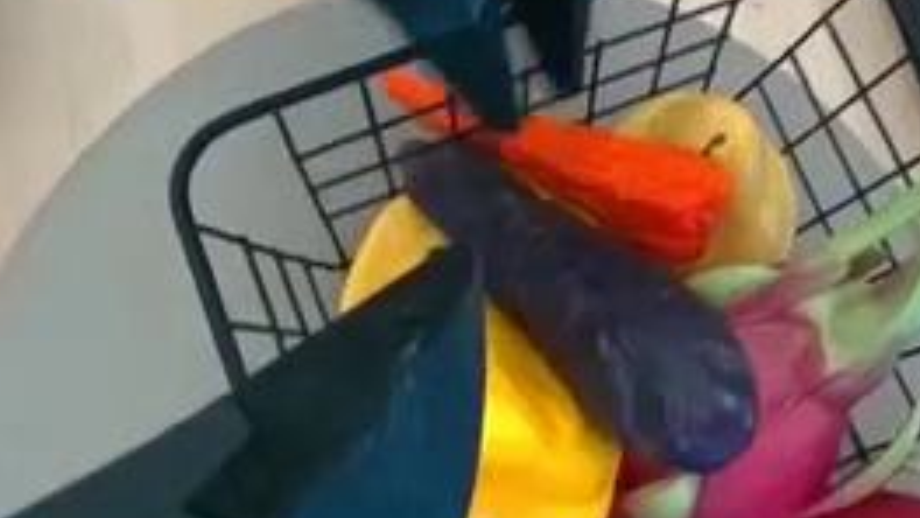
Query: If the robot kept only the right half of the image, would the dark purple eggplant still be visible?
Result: yes
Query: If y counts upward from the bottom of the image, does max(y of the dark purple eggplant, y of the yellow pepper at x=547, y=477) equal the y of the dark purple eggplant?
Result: yes
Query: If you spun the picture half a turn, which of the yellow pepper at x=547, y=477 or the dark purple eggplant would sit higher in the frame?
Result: the yellow pepper
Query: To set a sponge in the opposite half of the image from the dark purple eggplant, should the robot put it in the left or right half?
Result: left
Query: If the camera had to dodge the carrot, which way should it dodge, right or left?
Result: left
